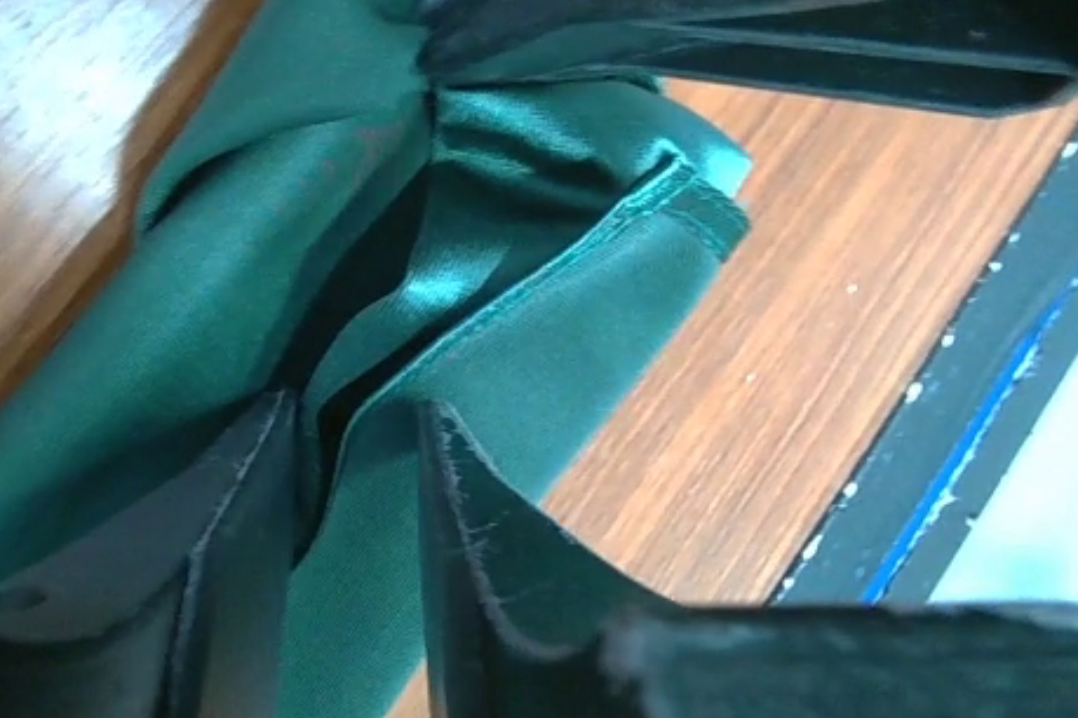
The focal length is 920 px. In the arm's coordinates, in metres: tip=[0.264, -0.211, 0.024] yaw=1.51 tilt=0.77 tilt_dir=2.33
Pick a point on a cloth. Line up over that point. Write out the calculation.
Cloth: at (372, 238)
Going straight down, the gripper lands at: (354, 421)
Error right in the picture ≈ 0.005 m
Error up in the picture ≈ 0.028 m
Picture right, in the arm's axes = (cos(yaw), sin(yaw)) = (cos(1.51), sin(1.51)) = (0.061, 0.998)
Picture up, in the arm's axes = (-sin(yaw), cos(yaw)) = (-0.998, 0.061)
Move = error right * picture right + error up * picture up = 0.005 * (0.061, 0.998) + 0.028 * (-0.998, 0.061) = (-0.028, 0.007) m
Goal = tip + move = (0.264, -0.211) + (-0.028, 0.007) = (0.236, -0.204) m
Length of the move = sqrt((-0.028)^2 + 0.007^2) = 0.029 m
Lined up to begin with (within 0.02 m)? 0.029 >= 0.02, so no
